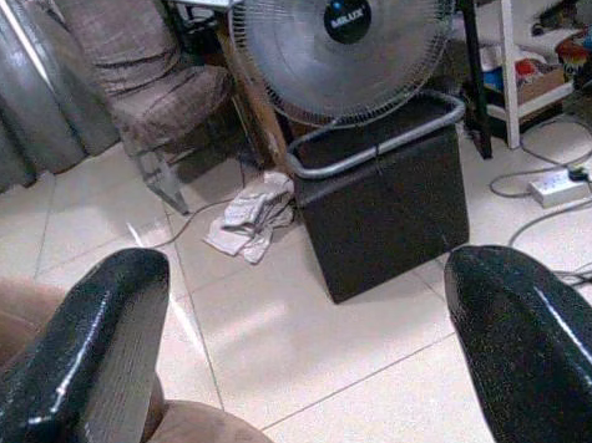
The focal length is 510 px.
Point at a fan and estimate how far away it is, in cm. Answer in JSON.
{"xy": [343, 8], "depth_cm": 94.2}
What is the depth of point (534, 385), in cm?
7.1
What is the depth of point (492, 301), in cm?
8.3
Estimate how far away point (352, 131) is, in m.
1.14
